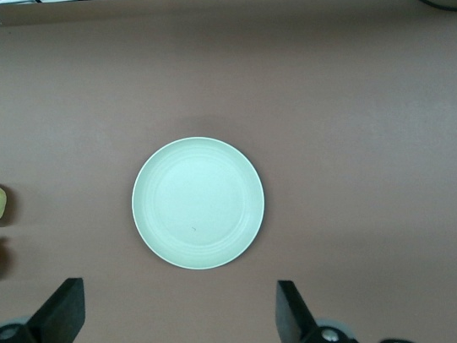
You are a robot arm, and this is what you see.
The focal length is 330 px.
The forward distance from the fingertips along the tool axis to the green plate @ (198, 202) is 413 millimetres.
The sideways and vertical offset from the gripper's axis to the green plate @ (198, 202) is 3 millimetres right and 48 millimetres down.
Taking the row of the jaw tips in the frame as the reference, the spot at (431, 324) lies below it.
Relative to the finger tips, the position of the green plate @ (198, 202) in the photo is higher.
